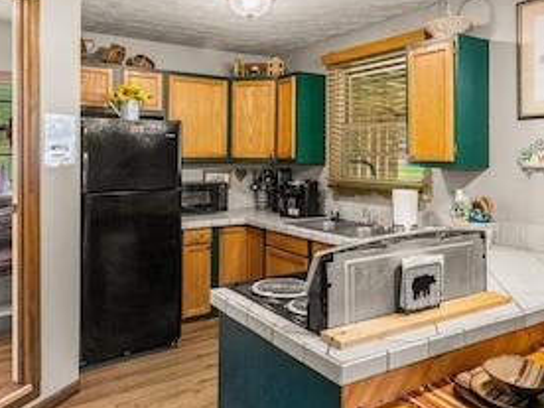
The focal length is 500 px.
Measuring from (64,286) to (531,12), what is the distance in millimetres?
3054

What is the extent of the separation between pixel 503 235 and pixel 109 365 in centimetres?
264

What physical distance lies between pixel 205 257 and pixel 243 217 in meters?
0.46

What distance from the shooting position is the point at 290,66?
4.73 m

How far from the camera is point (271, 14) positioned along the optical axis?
11.5 ft

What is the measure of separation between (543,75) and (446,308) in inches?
67.5

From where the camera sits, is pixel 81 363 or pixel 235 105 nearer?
pixel 81 363

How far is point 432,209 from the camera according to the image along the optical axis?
3417 millimetres

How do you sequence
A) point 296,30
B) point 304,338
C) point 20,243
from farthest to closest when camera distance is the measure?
point 296,30, point 20,243, point 304,338

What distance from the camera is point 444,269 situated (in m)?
1.71

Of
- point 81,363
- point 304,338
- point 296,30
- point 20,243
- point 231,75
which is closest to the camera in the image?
point 304,338

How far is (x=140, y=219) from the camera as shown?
339 centimetres

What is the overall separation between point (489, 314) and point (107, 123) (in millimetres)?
2502

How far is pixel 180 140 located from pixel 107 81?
0.79 m

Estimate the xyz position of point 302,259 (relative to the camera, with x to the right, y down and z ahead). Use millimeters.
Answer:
(226, 392, 3704)

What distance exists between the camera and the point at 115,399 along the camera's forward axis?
2.98 metres

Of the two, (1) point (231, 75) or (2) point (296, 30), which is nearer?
(2) point (296, 30)

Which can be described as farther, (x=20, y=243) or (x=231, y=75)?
(x=231, y=75)

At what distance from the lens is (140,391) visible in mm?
3072

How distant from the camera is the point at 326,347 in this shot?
1.37m

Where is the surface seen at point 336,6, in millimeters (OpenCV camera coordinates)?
(433, -1337, 3297)

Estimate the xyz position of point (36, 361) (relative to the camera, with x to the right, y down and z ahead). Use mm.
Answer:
(-1271, 841, 2773)

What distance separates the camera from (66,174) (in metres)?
2.88
